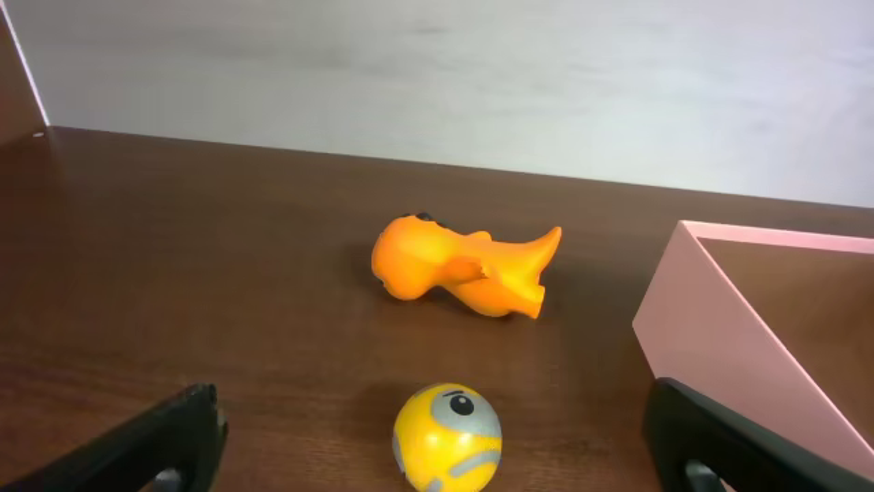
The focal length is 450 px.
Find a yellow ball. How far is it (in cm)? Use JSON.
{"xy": [447, 425], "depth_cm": 22.0}
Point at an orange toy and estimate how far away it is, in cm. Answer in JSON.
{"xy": [486, 271], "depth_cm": 32.1}
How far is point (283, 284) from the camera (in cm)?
37.4
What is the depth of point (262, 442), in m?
0.255
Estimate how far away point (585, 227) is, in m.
0.503
